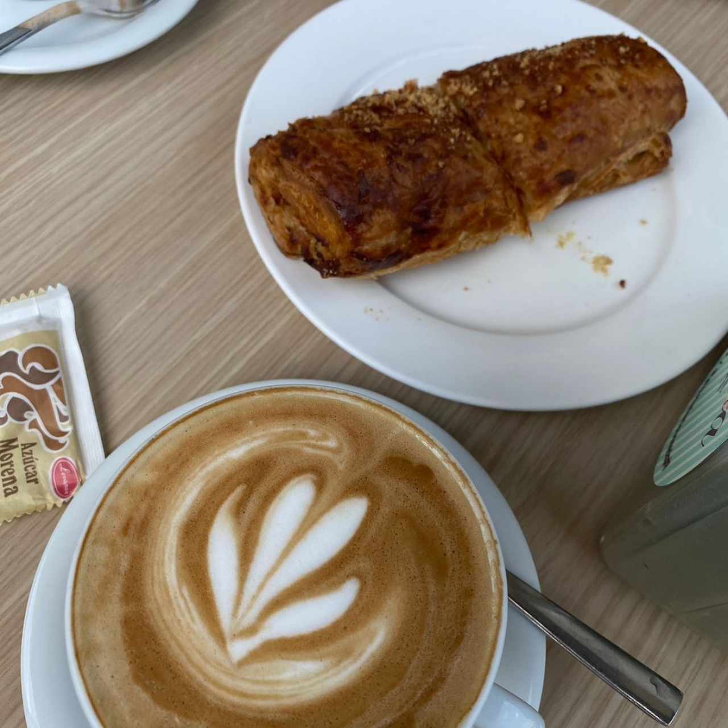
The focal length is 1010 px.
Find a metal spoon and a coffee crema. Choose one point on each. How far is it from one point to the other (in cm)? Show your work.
Metal spoon: pixel (598, 654), depth ~ 25.5 cm
Coffee crema: pixel (286, 573), depth ~ 24.1 cm
Gap in the image plane ~ 8.1 cm
Depth gap = 25.5 - 24.1 = 1.4 cm
Distance = sqrt(gap in the image plane**2 + depth gap**2) = sqrt(8.1**2 + 1.4**2) = 8.2 cm
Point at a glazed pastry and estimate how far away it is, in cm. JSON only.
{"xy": [464, 156], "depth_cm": 32.0}
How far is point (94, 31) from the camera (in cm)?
36.3
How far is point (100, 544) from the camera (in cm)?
23.6
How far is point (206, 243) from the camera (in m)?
0.333
